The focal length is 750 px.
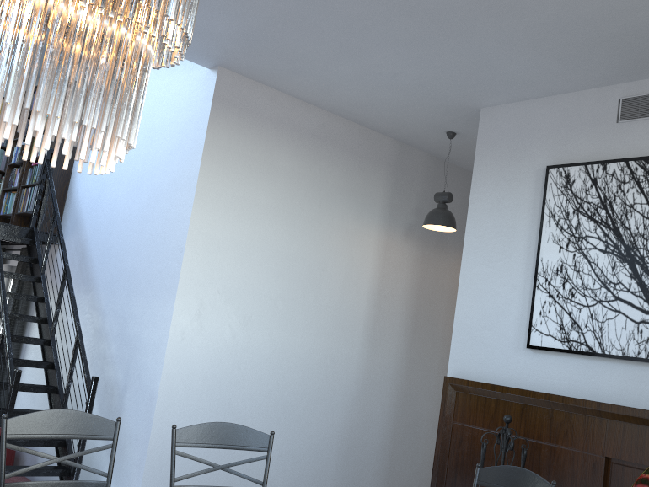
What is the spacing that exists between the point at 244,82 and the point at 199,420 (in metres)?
2.65

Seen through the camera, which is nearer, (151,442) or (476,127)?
(151,442)

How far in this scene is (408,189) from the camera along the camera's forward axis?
713 centimetres

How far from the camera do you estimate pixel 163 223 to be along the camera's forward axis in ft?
19.5

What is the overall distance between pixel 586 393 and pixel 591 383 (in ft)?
0.22

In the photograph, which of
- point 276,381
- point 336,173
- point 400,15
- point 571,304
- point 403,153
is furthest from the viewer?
point 403,153

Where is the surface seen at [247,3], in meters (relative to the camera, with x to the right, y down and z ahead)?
(-0.48, -1.48, 4.62)

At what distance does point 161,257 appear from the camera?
586 cm

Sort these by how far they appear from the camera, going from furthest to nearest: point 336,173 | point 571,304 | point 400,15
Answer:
point 336,173 → point 571,304 → point 400,15

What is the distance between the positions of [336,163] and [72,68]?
4.53m

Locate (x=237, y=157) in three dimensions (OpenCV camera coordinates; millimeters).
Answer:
(-685, -674, 5902)

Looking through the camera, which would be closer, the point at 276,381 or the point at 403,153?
the point at 276,381

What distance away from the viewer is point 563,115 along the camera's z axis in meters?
5.19

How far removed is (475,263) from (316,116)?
1937 millimetres

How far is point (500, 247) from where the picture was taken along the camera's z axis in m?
5.39

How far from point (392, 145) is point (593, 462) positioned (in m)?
3.52

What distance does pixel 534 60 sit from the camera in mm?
4745

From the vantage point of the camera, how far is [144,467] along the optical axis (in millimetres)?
5400

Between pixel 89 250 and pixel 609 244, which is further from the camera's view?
pixel 89 250

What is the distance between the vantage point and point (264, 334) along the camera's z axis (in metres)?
6.06

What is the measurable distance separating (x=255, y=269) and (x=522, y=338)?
2.17 metres

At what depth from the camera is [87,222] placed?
7.14 metres

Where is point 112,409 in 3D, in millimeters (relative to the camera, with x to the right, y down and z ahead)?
(-1662, 1300, 5962)
